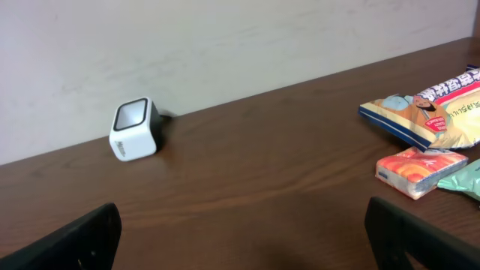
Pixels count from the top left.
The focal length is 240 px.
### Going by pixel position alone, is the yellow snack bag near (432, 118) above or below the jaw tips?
above

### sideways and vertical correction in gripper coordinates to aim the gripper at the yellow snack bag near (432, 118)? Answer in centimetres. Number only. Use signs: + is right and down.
22, 3

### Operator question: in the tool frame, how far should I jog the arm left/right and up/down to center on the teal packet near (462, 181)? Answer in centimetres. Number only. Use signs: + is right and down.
23, 8

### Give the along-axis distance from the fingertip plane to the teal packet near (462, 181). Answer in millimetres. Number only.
138

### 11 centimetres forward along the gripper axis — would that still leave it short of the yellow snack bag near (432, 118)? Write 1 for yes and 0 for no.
1

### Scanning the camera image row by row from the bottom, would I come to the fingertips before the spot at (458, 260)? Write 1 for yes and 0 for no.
0

